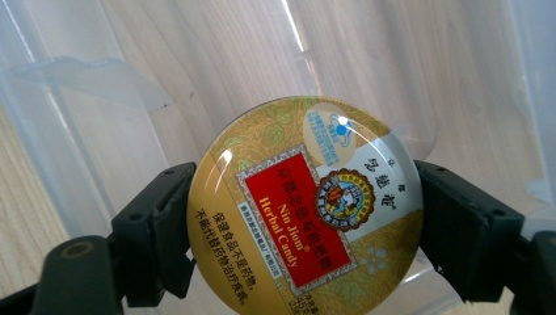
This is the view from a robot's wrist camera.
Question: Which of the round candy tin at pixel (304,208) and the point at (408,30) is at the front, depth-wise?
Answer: the round candy tin at pixel (304,208)

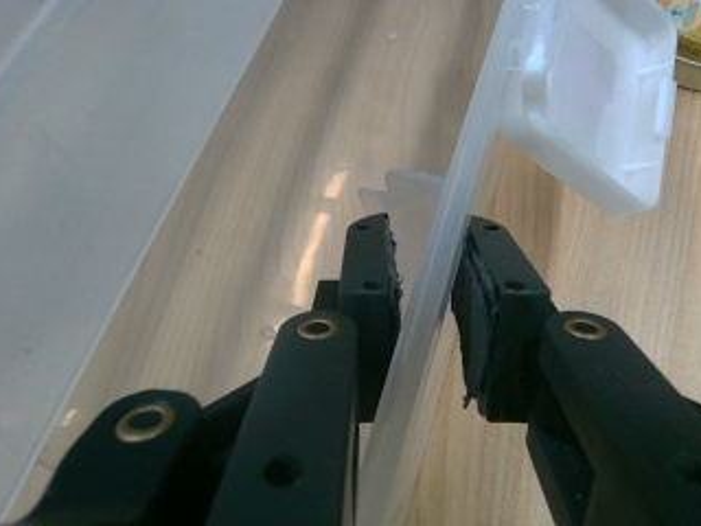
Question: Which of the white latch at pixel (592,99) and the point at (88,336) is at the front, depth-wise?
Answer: the white latch at pixel (592,99)

